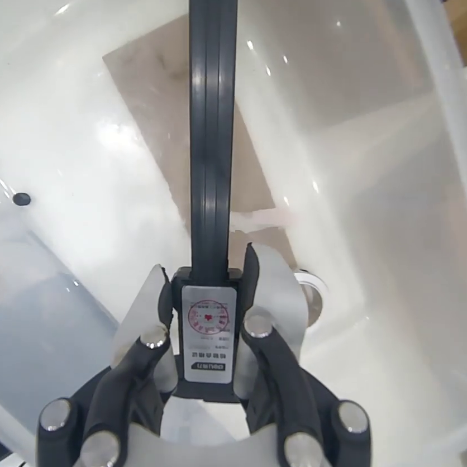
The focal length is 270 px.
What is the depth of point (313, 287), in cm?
17.9
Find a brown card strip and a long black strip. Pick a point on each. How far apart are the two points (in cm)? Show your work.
Brown card strip: at (149, 69), depth ≈ 14.4 cm
Long black strip: at (211, 8), depth ≈ 8.9 cm
Gap across the image ≈ 3.9 cm
Depth gap = 14.4 - 8.9 = 5.5 cm
Total distance = sqrt(gap across the image^2 + depth gap^2) = sqrt(3.9^2 + 5.5^2) = 6.7 cm
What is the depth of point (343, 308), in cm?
20.1
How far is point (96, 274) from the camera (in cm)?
17.7
